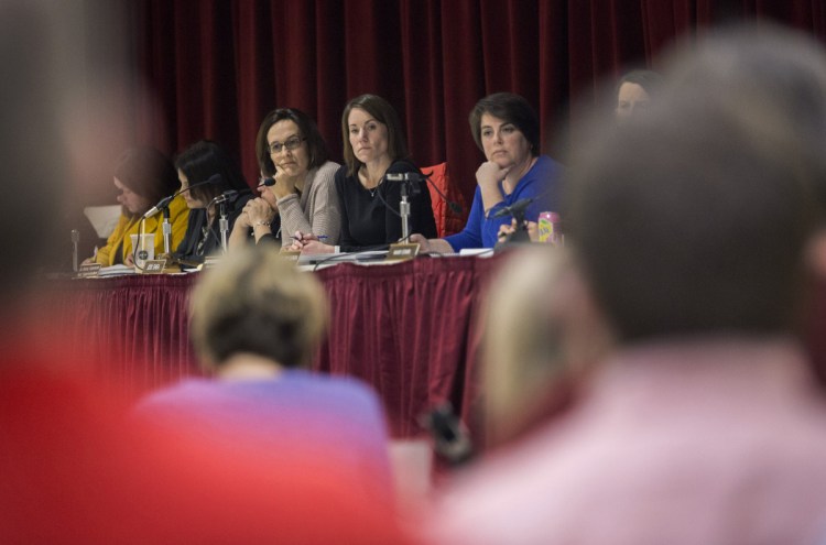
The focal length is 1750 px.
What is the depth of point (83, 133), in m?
2.451
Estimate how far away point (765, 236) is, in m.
2.483
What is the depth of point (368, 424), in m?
3.328
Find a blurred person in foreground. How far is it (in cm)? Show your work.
Location: (272, 372)
Edge pixels: (197, 286), (382, 498)
Size in pixels = sqrt((382 - 197)^2 + (498 - 286)^2) = 281 px
Actual size: about 53.5 cm
Depth = focal length * actual size / size in pixels = 1750 * 53.5 / 281 = 333.2 cm
